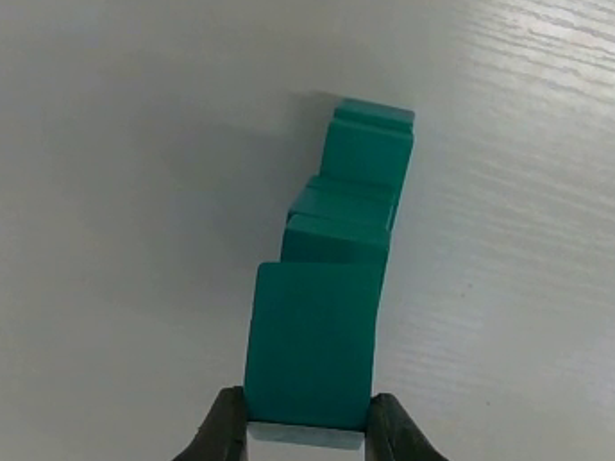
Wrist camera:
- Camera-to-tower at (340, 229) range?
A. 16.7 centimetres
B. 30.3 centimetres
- A. 16.7 centimetres
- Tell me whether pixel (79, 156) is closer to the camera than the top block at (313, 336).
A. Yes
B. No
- B. No
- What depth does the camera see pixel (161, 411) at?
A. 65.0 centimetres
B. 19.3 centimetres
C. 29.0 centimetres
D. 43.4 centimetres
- C. 29.0 centimetres
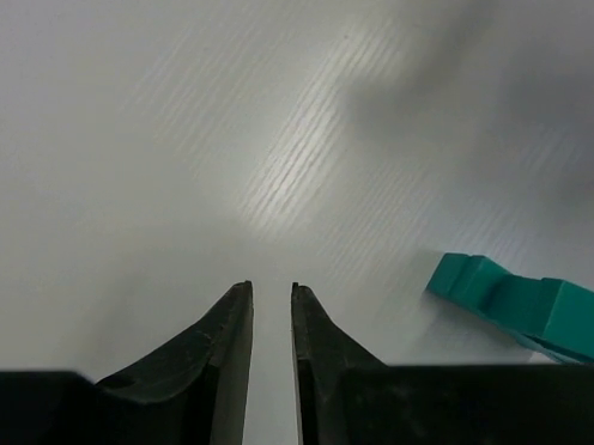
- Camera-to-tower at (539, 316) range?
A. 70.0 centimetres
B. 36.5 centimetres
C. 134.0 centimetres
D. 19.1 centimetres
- D. 19.1 centimetres
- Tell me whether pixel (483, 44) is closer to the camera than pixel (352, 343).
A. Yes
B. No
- B. No
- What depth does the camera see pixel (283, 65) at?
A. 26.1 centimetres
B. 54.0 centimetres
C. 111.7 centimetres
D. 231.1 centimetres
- A. 26.1 centimetres
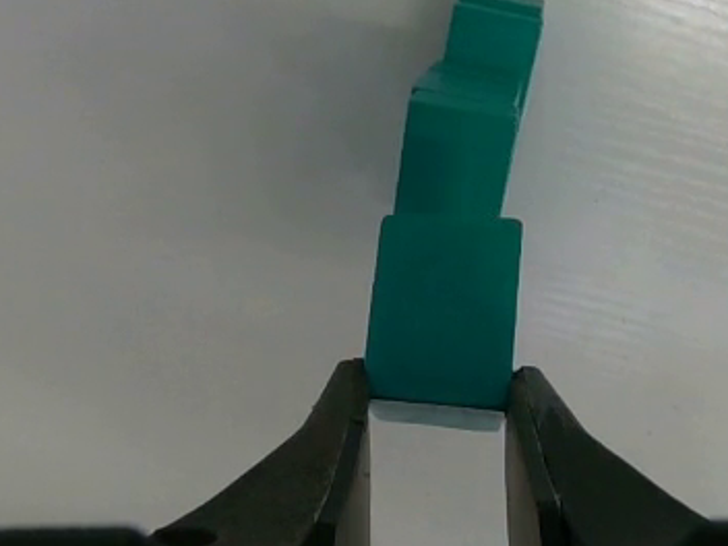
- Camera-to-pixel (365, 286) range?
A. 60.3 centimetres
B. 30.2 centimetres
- B. 30.2 centimetres
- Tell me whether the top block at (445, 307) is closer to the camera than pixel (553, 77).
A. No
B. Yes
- B. Yes
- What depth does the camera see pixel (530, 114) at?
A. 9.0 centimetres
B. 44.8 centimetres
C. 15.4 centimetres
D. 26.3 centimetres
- D. 26.3 centimetres
